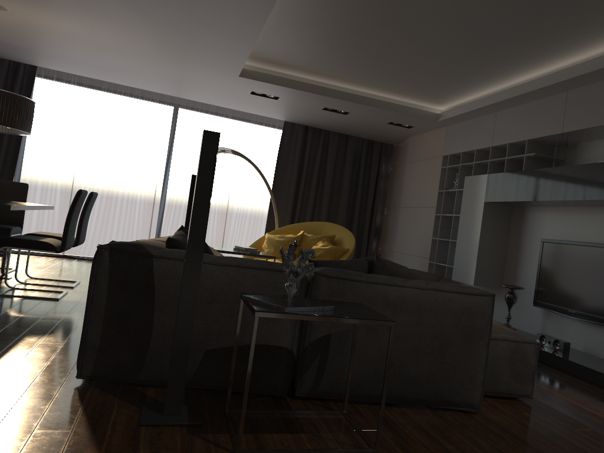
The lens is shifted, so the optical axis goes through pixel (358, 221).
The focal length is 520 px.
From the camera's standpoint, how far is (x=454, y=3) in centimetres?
384

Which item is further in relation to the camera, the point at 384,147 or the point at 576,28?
the point at 384,147

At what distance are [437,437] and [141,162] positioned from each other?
6.69 meters

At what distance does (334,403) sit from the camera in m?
2.75

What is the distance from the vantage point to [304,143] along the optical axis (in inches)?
334

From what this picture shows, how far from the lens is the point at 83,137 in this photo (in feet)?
24.2

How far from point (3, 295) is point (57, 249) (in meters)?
0.54

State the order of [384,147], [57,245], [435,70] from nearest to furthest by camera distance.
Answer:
[57,245] < [435,70] < [384,147]

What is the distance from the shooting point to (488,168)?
5.93 m

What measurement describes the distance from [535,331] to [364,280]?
3.27m

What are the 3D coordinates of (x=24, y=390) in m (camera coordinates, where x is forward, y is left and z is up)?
(2.36, 1.52, -0.77)

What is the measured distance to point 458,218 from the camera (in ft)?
21.4

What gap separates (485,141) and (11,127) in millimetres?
4768

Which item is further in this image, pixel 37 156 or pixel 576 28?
pixel 37 156

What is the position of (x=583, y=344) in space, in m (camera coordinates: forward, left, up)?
(4.77, -2.06, -1.13)

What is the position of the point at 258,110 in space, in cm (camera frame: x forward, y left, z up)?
(764, 149, 163)

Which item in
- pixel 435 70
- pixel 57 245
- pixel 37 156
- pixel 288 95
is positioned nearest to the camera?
pixel 57 245

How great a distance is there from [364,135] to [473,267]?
3422 mm

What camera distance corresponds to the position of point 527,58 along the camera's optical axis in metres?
4.70

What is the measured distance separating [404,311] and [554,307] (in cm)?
276

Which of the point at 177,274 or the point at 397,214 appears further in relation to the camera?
the point at 397,214

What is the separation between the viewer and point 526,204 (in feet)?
18.4

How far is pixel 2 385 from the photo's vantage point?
2.38 metres
